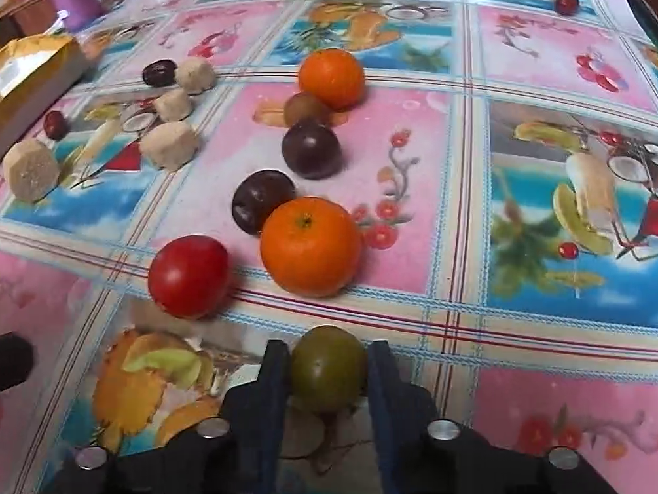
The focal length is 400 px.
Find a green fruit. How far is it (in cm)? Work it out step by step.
Location: (327, 361)
Edges: (328, 325), (328, 413)
Size in pixels = 413 - 325 = 88 px
Actual size ≈ 2.7 cm
Depth = focal length · actual size / size in pixels = 400 · 2.7 / 88 = 12.3 cm
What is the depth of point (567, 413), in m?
0.11
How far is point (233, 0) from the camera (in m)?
0.34
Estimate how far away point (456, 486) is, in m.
0.06
